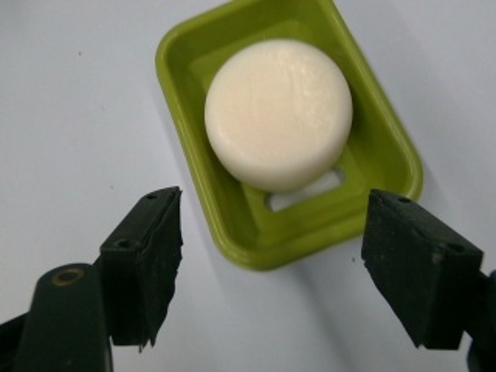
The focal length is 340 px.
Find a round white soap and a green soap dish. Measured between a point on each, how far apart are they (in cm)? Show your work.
Round white soap: at (278, 113), depth ≈ 14.1 cm
Green soap dish: at (264, 237), depth ≈ 16.1 cm
Gap in the image plane ≈ 5.5 cm
Depth gap = 16.1 - 14.1 = 2.0 cm
Distance = √(gap in the image plane² + depth gap²) = √(5.5² + 2.0²) = 5.9 cm
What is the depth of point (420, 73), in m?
0.182
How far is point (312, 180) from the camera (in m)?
0.144
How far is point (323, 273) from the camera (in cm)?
16.8
